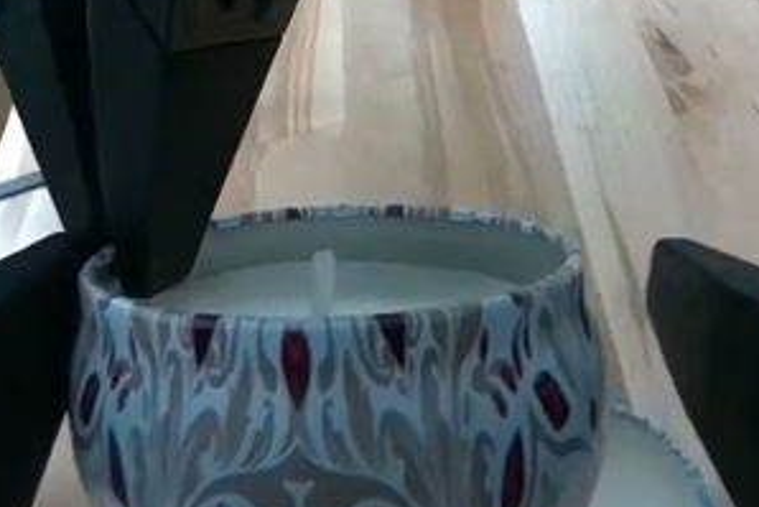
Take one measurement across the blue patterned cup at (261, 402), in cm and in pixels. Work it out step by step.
True size ≈ 5.8 cm
Edge pixels: (72, 402), (604, 402)
Apparent size = 604 − 72 = 532 px
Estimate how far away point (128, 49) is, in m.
0.098
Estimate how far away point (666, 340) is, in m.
0.104
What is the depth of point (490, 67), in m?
0.374
